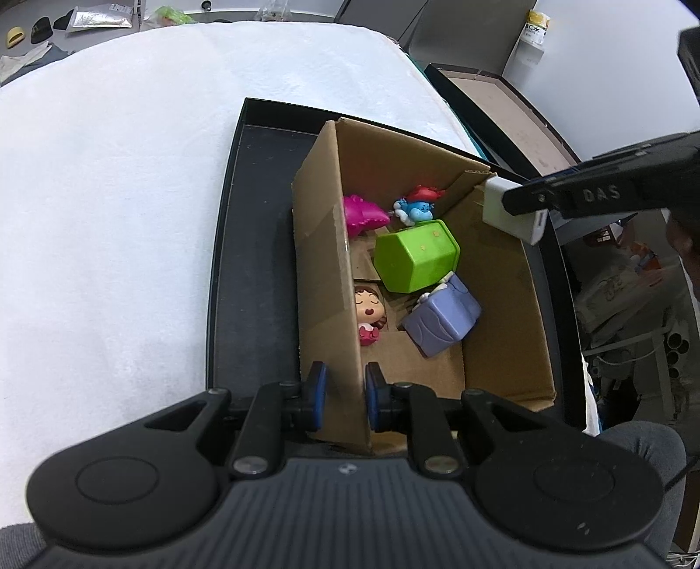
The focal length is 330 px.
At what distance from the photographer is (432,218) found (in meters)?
0.279

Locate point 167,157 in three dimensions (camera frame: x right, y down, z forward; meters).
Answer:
(-0.167, -0.126, 0.251)

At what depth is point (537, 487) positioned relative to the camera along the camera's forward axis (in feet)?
0.154

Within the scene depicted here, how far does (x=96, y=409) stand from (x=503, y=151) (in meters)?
0.657

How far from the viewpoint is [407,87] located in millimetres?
427

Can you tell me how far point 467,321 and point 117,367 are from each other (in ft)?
0.858

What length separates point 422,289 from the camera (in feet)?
0.879

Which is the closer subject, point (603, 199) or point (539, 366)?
point (603, 199)

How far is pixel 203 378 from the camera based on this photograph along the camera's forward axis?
0.209 m

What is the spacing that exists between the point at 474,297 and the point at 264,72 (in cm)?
36.0

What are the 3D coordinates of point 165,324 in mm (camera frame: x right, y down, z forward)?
(-132, 23, 210)

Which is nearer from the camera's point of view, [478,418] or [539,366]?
[478,418]

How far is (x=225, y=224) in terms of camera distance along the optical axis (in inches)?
9.96

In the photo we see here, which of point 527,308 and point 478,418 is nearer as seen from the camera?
point 478,418

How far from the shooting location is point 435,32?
54.8 cm

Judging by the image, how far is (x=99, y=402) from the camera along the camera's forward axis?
171mm

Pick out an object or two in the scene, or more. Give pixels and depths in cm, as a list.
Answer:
- black tray (245, 272): 24.7 cm
- cardboard box (323, 280): 17.6 cm
- purple cube (442, 315): 23.2 cm

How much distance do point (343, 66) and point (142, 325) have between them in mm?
423
